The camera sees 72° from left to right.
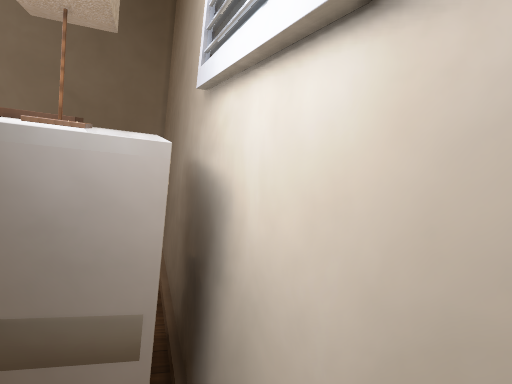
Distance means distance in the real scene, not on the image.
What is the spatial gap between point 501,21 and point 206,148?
1041 mm

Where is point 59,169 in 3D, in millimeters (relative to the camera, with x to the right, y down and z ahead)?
(-416, -48, 747)

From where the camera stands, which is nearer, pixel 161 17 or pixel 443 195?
pixel 443 195

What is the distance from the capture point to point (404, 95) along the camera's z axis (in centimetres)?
31.8

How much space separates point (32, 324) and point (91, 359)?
15.8 centimetres

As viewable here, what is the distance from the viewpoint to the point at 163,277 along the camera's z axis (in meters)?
2.077

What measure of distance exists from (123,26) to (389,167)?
3347 mm

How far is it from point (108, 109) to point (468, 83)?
331.7cm

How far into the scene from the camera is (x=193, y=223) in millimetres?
1359

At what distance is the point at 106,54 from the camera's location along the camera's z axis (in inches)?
121.00

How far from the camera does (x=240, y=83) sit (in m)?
0.860

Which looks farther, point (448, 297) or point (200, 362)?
point (200, 362)

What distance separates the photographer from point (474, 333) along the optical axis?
0.237m

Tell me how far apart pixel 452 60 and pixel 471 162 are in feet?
0.274

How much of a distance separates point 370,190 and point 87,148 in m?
0.630

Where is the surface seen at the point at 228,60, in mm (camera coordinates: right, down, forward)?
(-65, -310, 832)

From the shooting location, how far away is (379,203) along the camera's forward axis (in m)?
0.339

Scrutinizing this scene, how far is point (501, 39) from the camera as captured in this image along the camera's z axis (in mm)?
235

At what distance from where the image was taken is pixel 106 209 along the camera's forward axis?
0.789 metres

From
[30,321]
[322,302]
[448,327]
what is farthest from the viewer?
[30,321]

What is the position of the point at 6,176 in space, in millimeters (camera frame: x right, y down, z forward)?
(-509, -32, 719)

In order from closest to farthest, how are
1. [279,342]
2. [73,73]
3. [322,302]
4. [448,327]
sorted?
[448,327]
[322,302]
[279,342]
[73,73]

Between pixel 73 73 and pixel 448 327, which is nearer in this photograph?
pixel 448 327
